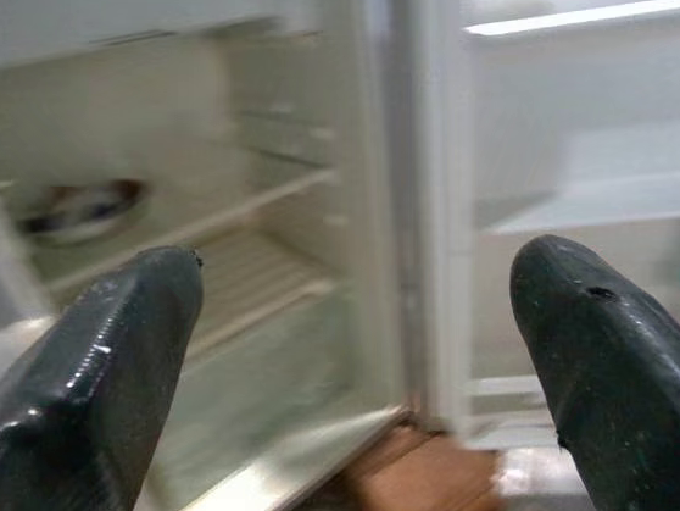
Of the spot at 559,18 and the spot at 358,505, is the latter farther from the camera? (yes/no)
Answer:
Yes
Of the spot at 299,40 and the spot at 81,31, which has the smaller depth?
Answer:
The spot at 81,31
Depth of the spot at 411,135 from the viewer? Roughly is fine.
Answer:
557 millimetres
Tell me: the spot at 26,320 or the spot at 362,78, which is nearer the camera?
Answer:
The spot at 26,320
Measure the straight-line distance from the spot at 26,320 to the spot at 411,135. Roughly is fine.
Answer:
417 millimetres
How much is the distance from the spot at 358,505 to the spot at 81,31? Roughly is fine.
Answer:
818 millimetres
